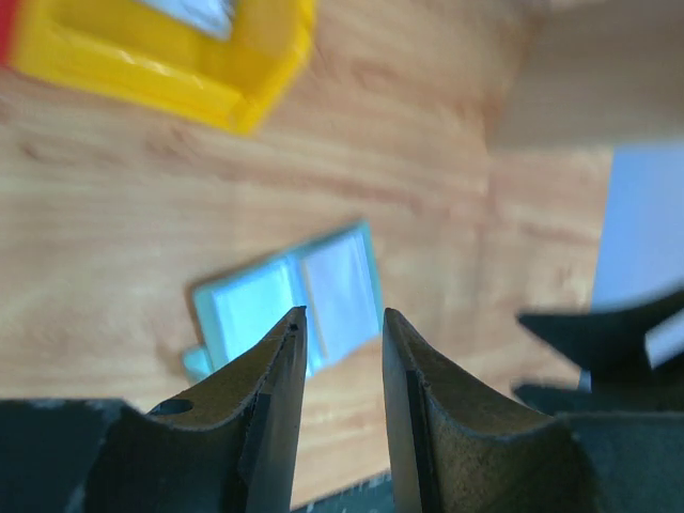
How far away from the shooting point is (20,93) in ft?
0.75

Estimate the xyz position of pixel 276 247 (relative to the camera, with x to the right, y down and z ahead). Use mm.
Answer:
(-47, -6, 336)

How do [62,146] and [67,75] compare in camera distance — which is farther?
[62,146]

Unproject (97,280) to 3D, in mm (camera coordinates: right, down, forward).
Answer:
(-138, 14, 262)

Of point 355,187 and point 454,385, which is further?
point 355,187

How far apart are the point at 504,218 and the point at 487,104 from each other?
0.432ft

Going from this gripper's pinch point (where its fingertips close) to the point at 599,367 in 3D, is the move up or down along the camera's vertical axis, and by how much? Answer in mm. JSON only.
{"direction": "down", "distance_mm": 68}

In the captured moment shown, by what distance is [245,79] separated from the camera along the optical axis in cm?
26.9

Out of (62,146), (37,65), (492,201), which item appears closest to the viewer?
(37,65)

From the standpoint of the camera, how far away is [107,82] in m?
0.22

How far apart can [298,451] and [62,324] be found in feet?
0.69

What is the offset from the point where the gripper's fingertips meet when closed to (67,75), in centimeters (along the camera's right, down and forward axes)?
(-12.6, -10.2, 6.2)

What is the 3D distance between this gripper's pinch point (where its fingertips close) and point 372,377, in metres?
0.29

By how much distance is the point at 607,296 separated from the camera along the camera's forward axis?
29.93 inches

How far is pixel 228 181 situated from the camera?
0.31 metres

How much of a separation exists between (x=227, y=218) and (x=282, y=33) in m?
0.12

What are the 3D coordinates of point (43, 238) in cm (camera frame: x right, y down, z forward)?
(-15.7, -0.9, 24.3)

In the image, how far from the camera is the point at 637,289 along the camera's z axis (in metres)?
0.73

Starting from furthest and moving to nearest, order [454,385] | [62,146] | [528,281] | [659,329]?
[528,281] → [659,329] → [62,146] → [454,385]

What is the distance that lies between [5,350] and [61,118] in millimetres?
124

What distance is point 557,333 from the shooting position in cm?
35.6

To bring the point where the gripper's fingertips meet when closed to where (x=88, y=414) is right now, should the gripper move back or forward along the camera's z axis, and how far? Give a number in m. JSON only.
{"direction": "back", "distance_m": 0.117}

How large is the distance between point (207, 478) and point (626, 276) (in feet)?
2.75

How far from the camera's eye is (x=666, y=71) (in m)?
0.39

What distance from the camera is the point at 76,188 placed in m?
0.25

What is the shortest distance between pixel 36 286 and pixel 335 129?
22.5cm

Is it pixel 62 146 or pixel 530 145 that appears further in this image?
pixel 530 145
